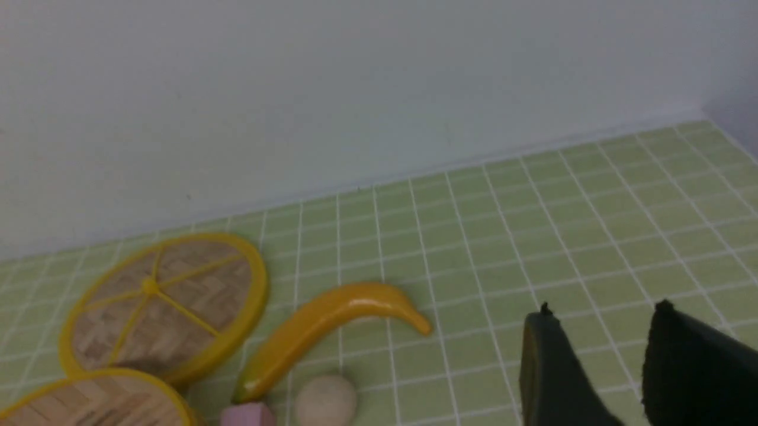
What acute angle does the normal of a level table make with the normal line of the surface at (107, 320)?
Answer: Around 1 deg.
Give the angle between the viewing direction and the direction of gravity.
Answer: Around 50 deg.
